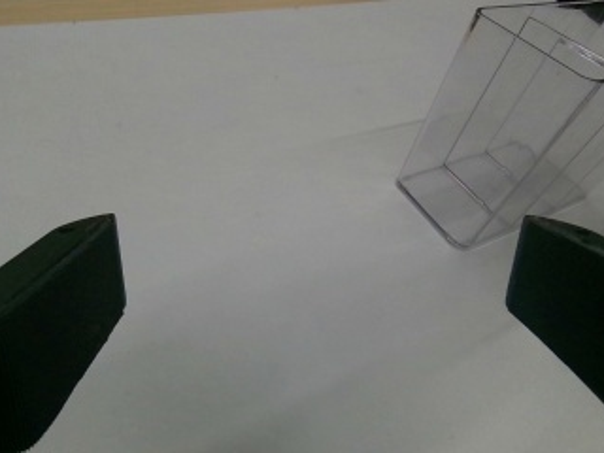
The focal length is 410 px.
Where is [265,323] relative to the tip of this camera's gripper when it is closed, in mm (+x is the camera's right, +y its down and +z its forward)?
(-22, 40, 64)

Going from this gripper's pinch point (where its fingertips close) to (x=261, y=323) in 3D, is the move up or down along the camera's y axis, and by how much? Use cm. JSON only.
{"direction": "down", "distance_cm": 4.0}

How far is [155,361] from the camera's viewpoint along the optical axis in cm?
15.7

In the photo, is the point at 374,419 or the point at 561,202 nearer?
the point at 374,419

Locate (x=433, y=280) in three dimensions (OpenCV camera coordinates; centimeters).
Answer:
(6.6, 2.7, 20.9)

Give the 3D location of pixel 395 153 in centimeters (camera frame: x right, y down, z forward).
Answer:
(6.1, -4.8, 27.2)

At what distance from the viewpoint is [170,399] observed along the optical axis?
149 millimetres

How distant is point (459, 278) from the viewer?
214 mm

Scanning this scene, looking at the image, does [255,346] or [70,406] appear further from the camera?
[255,346]

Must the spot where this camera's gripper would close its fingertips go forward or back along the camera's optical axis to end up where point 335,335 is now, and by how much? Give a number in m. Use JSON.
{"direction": "forward", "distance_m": 0.067}

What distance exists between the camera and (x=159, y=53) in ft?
0.980

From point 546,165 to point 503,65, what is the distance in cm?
5.0

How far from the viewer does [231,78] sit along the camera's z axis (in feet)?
0.964

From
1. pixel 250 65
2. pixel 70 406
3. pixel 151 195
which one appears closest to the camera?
pixel 70 406

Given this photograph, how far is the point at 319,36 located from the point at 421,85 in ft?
0.329

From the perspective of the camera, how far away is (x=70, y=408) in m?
0.140

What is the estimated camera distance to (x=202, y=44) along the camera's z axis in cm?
31.8

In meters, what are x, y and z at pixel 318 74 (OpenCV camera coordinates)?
(0.012, -0.119, 0.320)

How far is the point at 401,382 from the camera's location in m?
0.171

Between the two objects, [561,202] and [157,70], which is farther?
[157,70]

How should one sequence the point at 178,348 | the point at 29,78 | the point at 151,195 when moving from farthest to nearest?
the point at 29,78 → the point at 151,195 → the point at 178,348

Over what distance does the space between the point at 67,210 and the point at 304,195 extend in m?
0.121

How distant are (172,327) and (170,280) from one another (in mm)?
23

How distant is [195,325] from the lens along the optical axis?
16.9 cm

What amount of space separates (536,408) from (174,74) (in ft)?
0.936

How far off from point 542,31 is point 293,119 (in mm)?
145

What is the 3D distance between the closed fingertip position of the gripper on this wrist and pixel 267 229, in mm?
101
